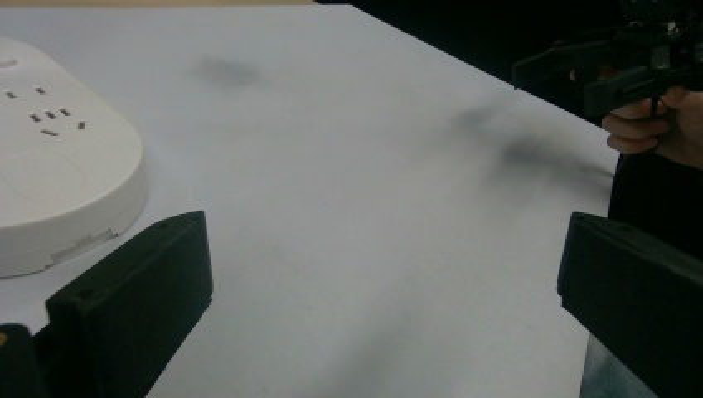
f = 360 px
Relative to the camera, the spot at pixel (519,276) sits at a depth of 241 millimeters.
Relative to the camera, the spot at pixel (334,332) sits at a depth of 175 millimeters.
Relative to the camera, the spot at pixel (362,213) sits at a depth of 245 millimeters.
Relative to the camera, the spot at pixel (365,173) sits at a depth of 279 millimeters.
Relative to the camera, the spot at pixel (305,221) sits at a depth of 224 millimeters.
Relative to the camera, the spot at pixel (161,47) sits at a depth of 333 millimeters.
